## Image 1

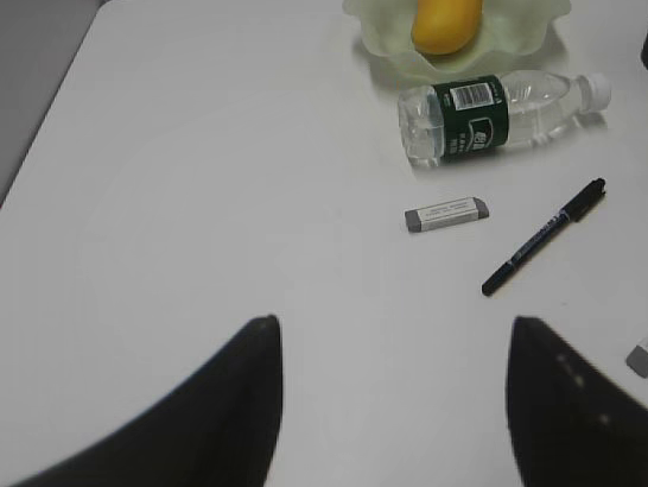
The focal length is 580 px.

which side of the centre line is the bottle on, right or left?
right

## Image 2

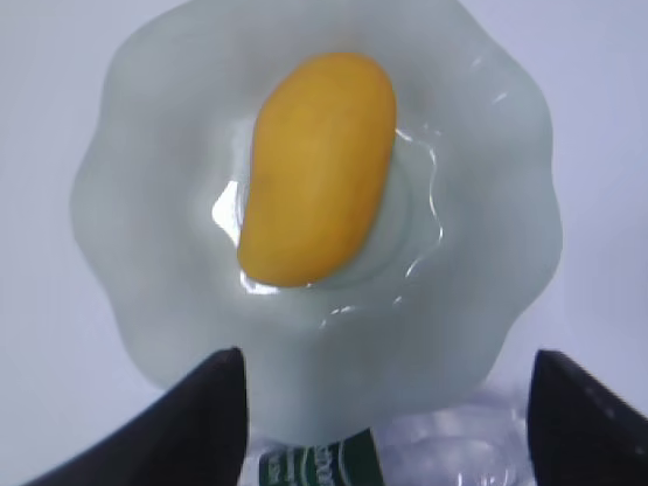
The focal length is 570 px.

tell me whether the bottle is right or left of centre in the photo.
right

